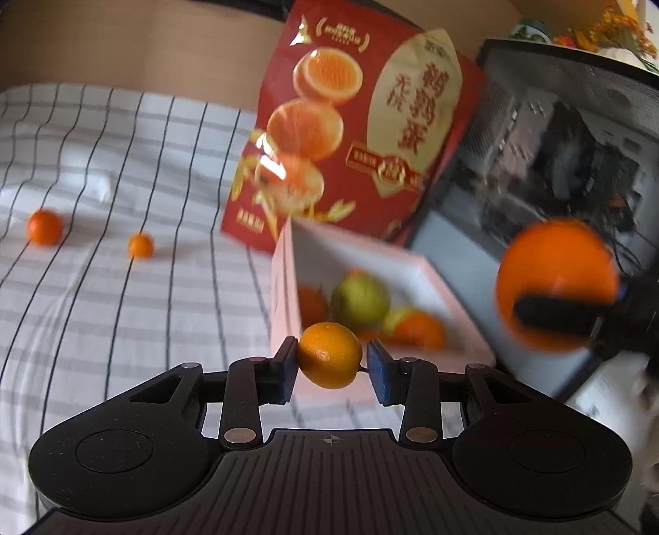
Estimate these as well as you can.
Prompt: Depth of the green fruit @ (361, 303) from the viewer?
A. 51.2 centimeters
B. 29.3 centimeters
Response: B

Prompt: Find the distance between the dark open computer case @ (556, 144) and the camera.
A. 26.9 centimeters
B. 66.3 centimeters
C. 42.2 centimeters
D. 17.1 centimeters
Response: A

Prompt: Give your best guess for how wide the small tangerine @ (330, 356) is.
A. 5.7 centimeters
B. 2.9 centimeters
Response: B

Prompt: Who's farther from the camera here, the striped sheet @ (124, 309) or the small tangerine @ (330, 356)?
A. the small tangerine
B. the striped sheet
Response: B

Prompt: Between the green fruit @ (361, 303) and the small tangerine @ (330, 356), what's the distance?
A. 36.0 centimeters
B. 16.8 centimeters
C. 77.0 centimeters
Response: B

